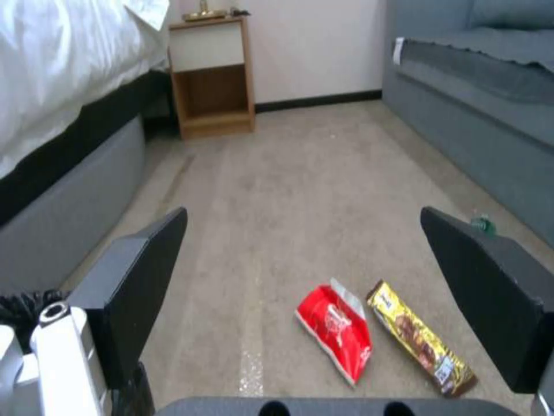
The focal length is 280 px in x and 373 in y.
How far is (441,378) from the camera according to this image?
458 mm

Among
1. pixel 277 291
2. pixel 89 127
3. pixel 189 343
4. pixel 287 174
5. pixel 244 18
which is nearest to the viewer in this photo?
pixel 189 343

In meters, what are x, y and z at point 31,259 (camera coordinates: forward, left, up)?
(0.654, 0.578, -0.086)

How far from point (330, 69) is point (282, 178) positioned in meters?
0.932

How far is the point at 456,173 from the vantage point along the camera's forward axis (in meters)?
1.012

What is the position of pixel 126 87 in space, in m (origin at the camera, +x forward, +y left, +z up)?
(1.119, 0.606, 0.366)

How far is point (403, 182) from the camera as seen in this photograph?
0.997 m

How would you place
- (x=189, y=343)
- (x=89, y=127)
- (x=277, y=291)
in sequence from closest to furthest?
(x=189, y=343) < (x=277, y=291) < (x=89, y=127)

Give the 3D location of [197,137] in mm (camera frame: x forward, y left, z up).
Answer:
(1577, 454, 303)

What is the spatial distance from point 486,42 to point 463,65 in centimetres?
16.8

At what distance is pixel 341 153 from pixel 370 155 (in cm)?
12.1

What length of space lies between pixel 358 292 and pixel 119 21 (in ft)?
3.477

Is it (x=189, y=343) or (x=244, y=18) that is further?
(x=244, y=18)

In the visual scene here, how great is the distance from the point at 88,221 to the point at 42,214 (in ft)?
0.512

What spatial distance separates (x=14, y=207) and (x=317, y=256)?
698 mm

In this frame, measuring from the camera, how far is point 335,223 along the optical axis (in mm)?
851

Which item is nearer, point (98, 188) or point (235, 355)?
point (235, 355)

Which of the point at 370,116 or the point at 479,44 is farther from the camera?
the point at 370,116

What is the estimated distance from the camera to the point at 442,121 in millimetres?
1085

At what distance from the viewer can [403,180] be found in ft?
3.319

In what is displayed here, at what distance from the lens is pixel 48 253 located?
0.698 m

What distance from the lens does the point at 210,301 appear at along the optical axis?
25.81 inches

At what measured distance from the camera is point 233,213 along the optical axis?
3.093 ft
